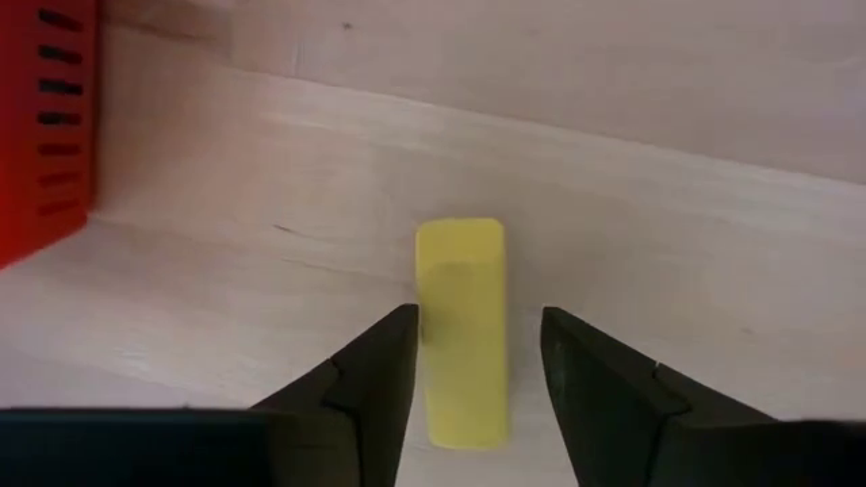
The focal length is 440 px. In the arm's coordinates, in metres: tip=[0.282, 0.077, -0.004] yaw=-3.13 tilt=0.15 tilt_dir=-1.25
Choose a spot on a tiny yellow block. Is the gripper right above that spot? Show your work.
Tiny yellow block: pixel (463, 355)
Spot straight below the gripper: (477, 324)
Error right in the image ~ -0.003 m
Error up in the image ~ -0.007 m
Image right, in the arm's axes = (cos(yaw), sin(yaw)) = (cos(-3.13), sin(-3.13)) = (-1.000, -0.012)
Image up, in the arm's axes = (-sin(yaw), cos(yaw)) = (0.012, -1.000)
Move = error right * image right + error up * image up = -0.003 * (-1.000, -0.012) + (-0.007) * (0.012, -1.000) = (0.003, 0.007) m
Target = tip + move = (0.282, 0.077) + (0.003, 0.007) = (0.285, 0.084) m
Length of the move = sqrt(0.003**2 + 0.007**2) = 0.008 m
Lined up (within 0.02 m)? 0.008 < 0.02, so yes
